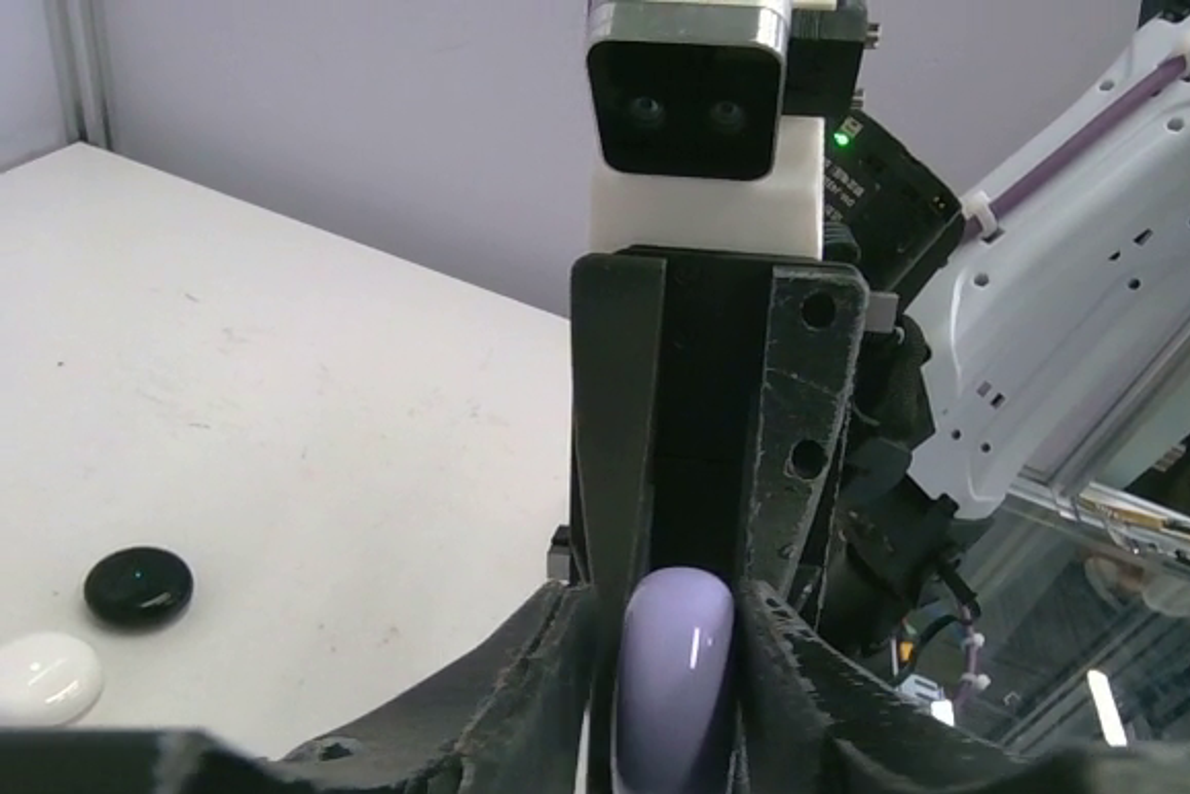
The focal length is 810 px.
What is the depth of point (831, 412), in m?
0.18
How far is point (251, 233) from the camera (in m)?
0.71
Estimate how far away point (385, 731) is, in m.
0.08
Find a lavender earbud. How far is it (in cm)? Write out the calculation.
Position in the image: (673, 714)
Opposite edges: (615, 707), (732, 707)
Span in pixels = 732 - 615 = 117 px
True span: about 1.9 cm
Distance = focal length * true span / span in pixels = 810 * 1.9 / 117 = 13.2 cm
